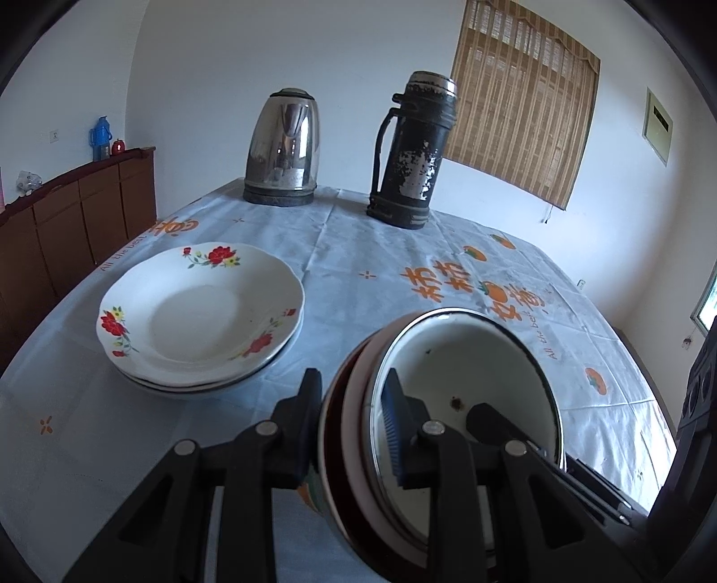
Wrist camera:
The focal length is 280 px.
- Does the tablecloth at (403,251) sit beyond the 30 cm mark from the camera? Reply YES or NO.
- YES
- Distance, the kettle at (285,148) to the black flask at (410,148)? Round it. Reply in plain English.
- About 24 cm.
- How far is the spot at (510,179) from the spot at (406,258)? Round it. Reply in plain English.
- About 176 cm apart.
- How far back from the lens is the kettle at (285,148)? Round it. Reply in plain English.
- It's 46 cm away.
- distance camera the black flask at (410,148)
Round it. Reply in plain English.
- Its depth is about 44 cm.
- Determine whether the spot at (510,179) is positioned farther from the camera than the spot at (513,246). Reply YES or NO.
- YES
